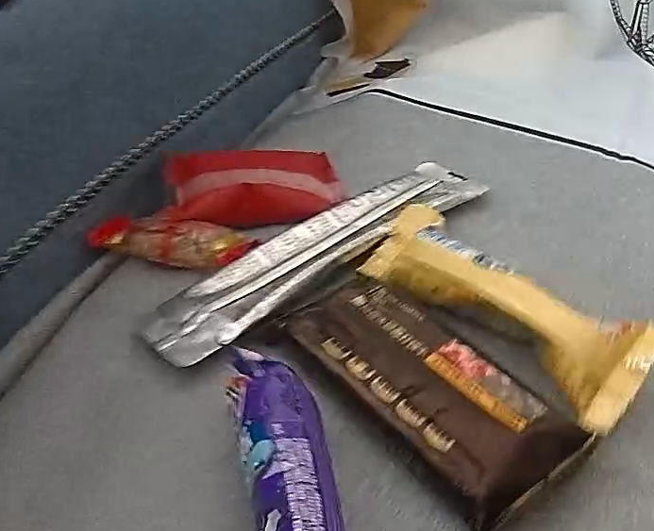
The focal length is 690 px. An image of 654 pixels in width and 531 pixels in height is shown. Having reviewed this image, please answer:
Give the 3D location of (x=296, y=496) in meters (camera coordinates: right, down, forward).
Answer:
(-0.006, 0.047, 0.139)

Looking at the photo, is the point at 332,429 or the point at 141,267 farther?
the point at 141,267

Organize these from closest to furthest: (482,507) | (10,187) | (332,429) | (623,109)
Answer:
(482,507)
(332,429)
(10,187)
(623,109)

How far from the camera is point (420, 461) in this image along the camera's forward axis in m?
0.20

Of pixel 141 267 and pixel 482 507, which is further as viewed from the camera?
pixel 141 267

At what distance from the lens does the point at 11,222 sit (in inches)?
9.66

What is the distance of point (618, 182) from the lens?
1.086 ft

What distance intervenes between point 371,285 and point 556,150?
159 millimetres

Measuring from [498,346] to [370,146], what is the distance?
15.0cm

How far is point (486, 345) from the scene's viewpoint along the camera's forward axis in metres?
0.24

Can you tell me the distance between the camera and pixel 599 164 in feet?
1.12

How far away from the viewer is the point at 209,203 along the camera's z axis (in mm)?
299

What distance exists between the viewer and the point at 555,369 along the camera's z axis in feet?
0.72

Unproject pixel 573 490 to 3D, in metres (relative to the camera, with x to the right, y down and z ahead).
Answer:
(0.075, 0.065, 0.196)

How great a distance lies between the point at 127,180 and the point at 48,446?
0.13 m

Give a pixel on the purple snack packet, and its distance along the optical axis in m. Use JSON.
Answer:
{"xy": [293, 486], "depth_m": 0.141}

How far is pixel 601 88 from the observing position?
42.1 centimetres

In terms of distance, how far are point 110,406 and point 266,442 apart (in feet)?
0.32
